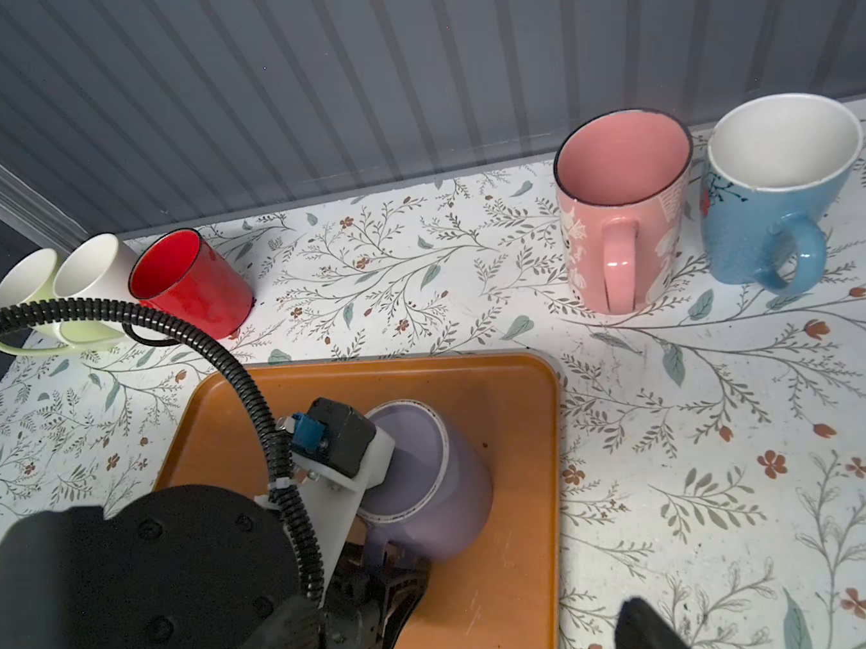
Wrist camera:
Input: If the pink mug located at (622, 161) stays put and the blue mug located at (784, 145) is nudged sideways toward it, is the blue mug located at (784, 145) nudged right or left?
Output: left
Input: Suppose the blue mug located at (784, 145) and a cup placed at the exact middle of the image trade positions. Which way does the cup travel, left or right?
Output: right
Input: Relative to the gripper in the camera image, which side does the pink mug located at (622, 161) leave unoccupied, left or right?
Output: left
